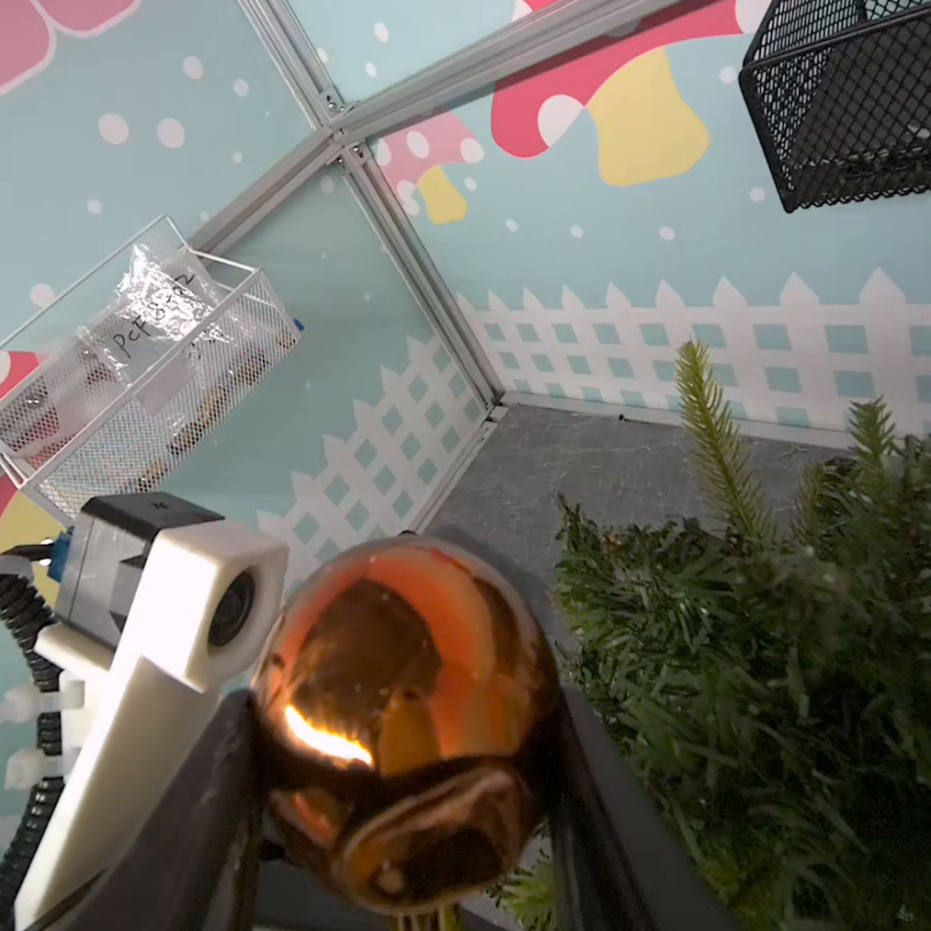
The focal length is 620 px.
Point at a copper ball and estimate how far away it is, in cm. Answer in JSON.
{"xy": [403, 686], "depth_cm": 7.8}
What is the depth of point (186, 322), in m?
0.646
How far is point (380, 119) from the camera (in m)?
0.744
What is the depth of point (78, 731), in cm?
15.2
